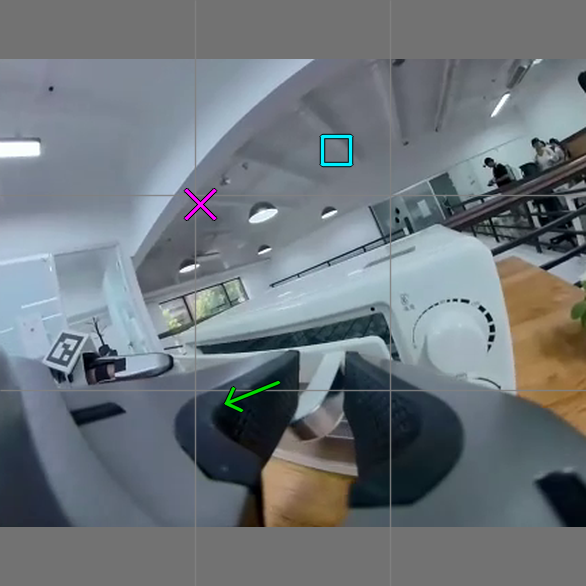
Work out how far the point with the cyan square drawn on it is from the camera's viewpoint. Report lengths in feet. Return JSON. {"estimate_ft": 13.2}
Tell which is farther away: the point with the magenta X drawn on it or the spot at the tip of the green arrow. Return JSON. {"estimate": "point with the magenta X drawn on it"}
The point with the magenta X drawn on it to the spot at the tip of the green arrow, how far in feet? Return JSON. {"estimate_ft": 15.7}
